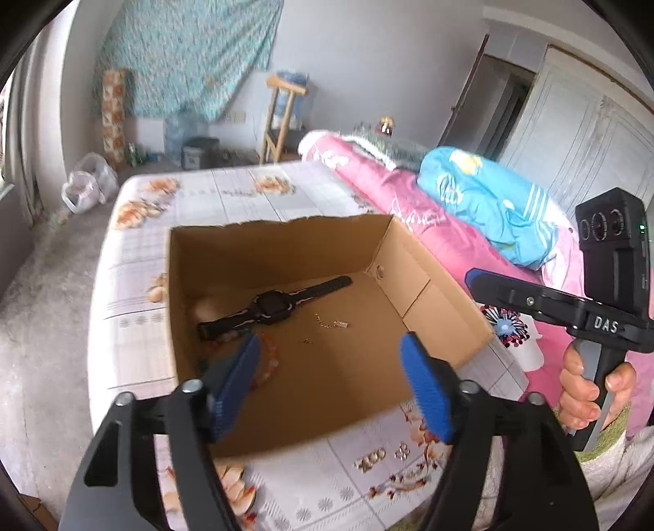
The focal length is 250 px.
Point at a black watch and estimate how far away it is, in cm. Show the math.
Position in the image: (274, 306)
Opposite edges: (269, 290), (280, 322)
Size in pixels = sqrt((280 - 269)^2 + (322 - 290)^2) = 34 px
Actual size: about 4.3 cm
Depth = focal length * actual size / size in pixels = 250 * 4.3 / 34 = 31.6 cm
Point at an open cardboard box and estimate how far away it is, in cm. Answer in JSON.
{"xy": [409, 262], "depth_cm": 33.2}
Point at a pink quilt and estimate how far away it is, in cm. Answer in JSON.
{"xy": [409, 196], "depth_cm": 64.2}
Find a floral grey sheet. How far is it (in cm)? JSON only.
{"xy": [245, 192], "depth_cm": 51.3}
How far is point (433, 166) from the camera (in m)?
0.756
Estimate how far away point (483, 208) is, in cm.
62.4
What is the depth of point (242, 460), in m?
0.180
